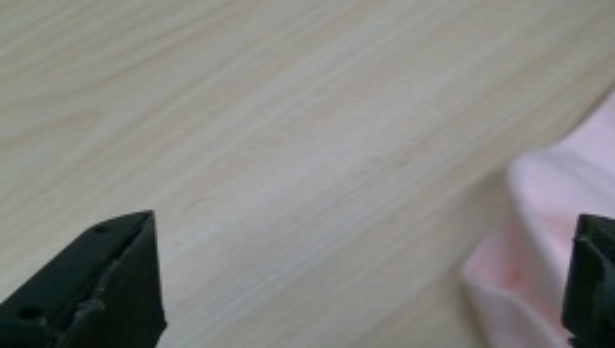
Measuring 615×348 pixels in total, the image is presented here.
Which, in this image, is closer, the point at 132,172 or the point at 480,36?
the point at 132,172

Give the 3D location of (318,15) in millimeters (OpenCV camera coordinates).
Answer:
(5, -68, 228)

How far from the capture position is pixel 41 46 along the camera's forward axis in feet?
0.748

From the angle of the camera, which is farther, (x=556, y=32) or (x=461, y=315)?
(x=556, y=32)

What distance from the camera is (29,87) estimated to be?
217mm

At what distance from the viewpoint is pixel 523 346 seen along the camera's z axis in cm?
14.5

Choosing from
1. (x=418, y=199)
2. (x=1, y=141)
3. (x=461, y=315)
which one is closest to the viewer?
(x=461, y=315)

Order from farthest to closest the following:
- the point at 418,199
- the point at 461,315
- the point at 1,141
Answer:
the point at 1,141 > the point at 418,199 > the point at 461,315

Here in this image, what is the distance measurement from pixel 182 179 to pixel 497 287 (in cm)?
11.5

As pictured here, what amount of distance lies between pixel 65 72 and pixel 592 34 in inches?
8.61

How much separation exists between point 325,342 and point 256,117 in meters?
0.090

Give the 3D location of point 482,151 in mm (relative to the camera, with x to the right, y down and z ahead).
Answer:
(64, -8, 190)

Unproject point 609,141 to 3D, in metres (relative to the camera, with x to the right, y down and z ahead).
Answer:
(0.111, -0.012, 0.188)

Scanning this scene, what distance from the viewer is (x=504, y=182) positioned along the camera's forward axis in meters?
0.183

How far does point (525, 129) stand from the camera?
19.4 centimetres

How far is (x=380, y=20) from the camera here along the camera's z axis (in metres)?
0.225

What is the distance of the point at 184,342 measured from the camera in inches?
6.31

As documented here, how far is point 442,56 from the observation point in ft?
0.700

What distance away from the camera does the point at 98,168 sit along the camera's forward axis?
19.5cm

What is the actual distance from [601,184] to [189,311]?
0.473ft

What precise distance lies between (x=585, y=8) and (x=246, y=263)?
178mm
